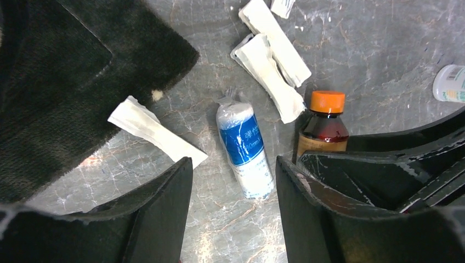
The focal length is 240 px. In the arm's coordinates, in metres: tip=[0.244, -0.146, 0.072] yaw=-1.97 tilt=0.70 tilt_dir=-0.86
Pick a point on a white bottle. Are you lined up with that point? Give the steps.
White bottle: at (449, 80)
Spot straight below the gripper: (207, 135)
Gap right in the image ≈ 0.295 m
Gap up in the image ≈ 0.041 m
Image right, in the arm's axes = (cos(yaw), sin(yaw)) = (cos(-1.97), sin(-1.97)) = (-0.389, -0.921)
Image up, in the arm's axes = (-sin(yaw), cos(yaw)) = (0.921, -0.389)
Move = gap right * image right + gap up * image up = 0.295 * (-0.389, -0.921) + 0.041 * (0.921, -0.389) = (-0.077, -0.288) m
Target = tip + move = (0.244, -0.146) + (-0.077, -0.288) = (0.167, -0.434) m
Distance to move = sqrt((-0.077)^2 + (-0.288)^2) = 0.298 m
Lined up (within 0.02 m)? 0.298 >= 0.02, so no
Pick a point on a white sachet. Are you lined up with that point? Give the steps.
White sachet: at (250, 53)
Spot straight below the gripper: (207, 135)
Gap right in the image ≈ 0.034 m
Gap up in the image ≈ 0.069 m
Image right, in the arm's axes = (cos(yaw), sin(yaw)) = (cos(-1.97), sin(-1.97)) = (-0.389, -0.921)
Image up, in the arm's axes = (-sin(yaw), cos(yaw)) = (0.921, -0.389)
Move = gap right * image right + gap up * image up = 0.034 * (-0.389, -0.921) + 0.069 * (0.921, -0.389) = (0.050, -0.058) m
Target = tip + move = (0.244, -0.146) + (0.050, -0.058) = (0.294, -0.204) m
Distance to move = sqrt(0.050^2 + (-0.058)^2) = 0.077 m
Lined up (within 0.02 m)? 0.077 >= 0.02, so no
